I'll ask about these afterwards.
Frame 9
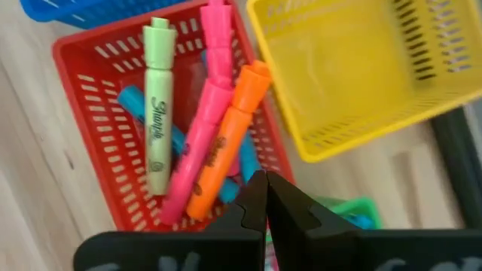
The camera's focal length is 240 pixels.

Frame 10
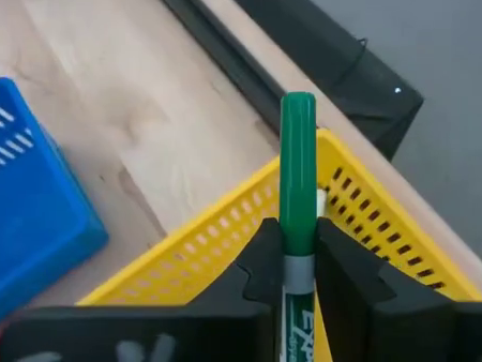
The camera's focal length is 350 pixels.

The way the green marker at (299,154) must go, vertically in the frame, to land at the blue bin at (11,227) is down.
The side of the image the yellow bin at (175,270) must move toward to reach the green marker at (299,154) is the right.
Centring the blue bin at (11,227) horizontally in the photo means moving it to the right.
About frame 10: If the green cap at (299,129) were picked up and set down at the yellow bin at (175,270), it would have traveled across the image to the left.
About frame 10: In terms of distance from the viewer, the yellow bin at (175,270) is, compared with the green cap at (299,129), farther.
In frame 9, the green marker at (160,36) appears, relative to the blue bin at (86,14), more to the right.
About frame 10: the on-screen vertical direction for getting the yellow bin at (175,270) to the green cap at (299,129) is up
